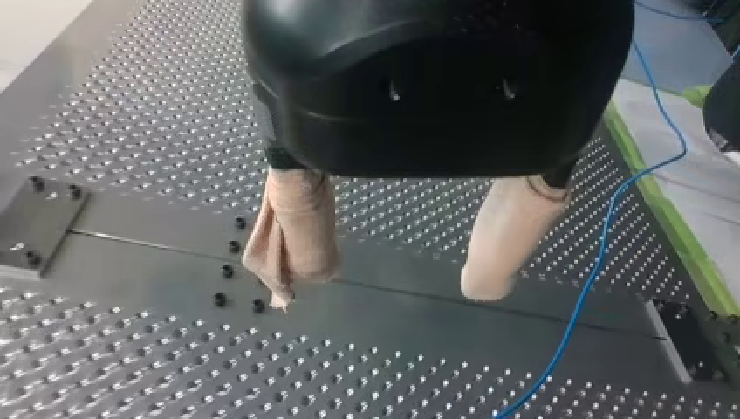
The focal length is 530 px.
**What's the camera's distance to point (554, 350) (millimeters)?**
494 millimeters

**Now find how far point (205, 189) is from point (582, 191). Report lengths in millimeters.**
488 millimeters

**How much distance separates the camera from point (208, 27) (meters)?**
0.748 meters

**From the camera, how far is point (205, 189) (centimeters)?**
51.4 centimeters

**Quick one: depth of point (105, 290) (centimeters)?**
40.4 centimeters

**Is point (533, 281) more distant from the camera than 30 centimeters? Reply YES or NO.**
YES

